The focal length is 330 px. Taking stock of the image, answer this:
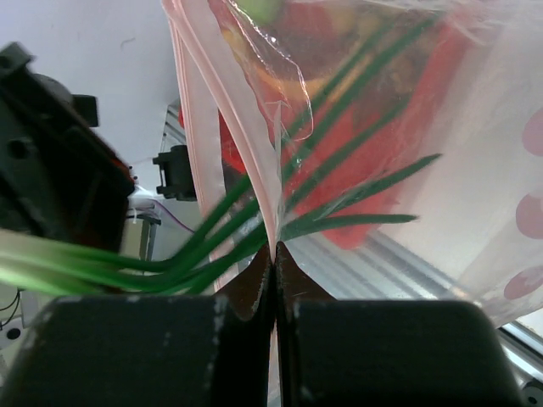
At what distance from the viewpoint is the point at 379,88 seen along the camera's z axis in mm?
367

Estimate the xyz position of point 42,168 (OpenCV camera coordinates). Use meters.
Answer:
(-0.117, -0.013, 0.162)

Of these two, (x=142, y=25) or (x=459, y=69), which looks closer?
(x=459, y=69)

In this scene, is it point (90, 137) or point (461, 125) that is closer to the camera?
point (90, 137)

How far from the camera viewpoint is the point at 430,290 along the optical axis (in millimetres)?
386

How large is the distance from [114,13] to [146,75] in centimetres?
13.3

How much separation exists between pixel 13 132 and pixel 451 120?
1.264ft

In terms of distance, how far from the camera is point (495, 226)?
339 millimetres

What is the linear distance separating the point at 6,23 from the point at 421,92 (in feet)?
2.224

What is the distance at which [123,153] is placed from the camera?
0.789m

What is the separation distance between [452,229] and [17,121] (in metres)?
0.407

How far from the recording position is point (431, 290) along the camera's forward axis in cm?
38.5

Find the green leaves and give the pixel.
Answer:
(369,189)

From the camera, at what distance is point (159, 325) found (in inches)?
1.35

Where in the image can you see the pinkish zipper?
[204,144]

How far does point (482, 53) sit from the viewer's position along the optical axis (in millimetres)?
325

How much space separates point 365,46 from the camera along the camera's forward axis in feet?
1.208

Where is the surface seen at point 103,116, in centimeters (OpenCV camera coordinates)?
(-37.6, -17.7, 71.9)

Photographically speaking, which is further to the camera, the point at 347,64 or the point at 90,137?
the point at 347,64
